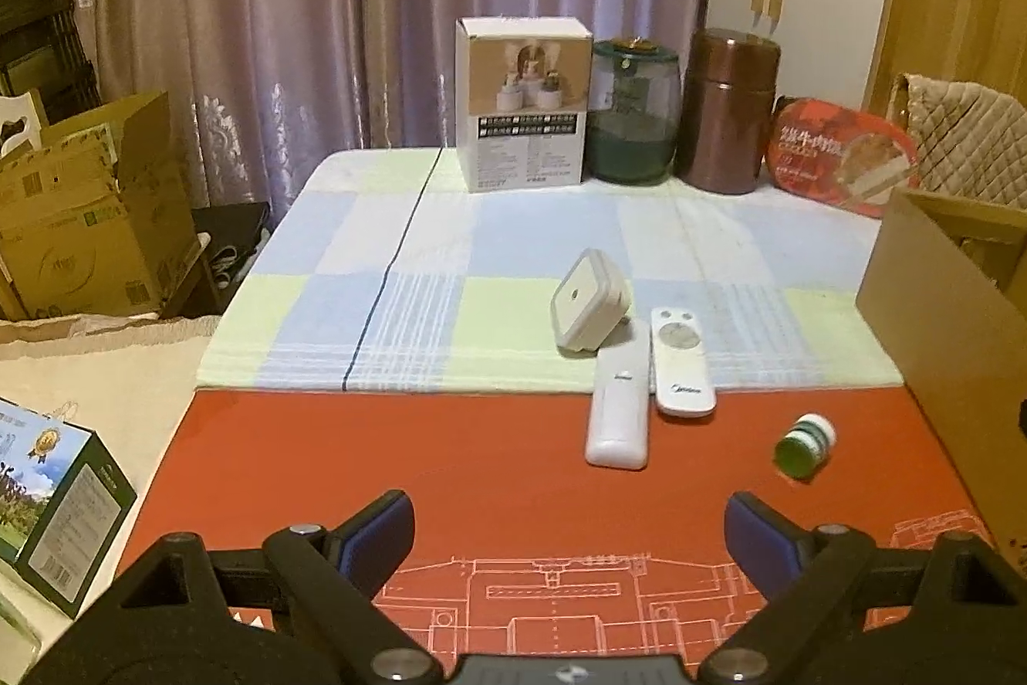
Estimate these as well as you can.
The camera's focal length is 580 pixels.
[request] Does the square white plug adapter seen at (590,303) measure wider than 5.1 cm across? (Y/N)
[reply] Y.
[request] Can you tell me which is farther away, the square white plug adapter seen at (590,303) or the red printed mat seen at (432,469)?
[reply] square white plug adapter
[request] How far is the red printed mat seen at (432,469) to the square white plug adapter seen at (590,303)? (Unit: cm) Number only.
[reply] 15.8
